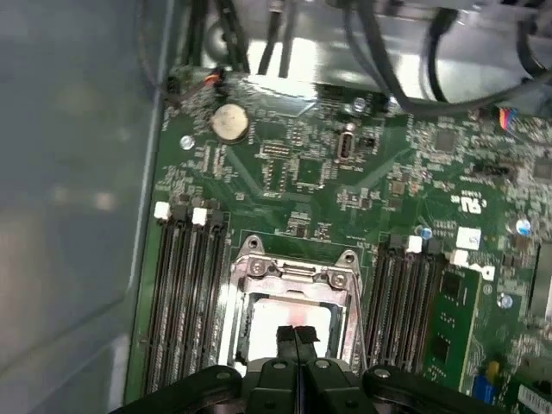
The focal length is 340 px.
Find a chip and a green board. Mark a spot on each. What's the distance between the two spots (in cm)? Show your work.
Chip: pixel (445, 140), depth ≈ 19.5 cm
Green board: pixel (410, 177), depth ≈ 19.6 cm
Offset in the image plane ≈ 2.9 cm
Depth offset = 19.6 - 19.5 = 0.1 cm
Total distance = √(offset in the image plane² + depth offset²) = √(2.9² + 0.1²) = 2.9 cm
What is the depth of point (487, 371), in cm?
19.4
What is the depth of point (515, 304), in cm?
19.6
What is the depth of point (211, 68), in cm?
19.8
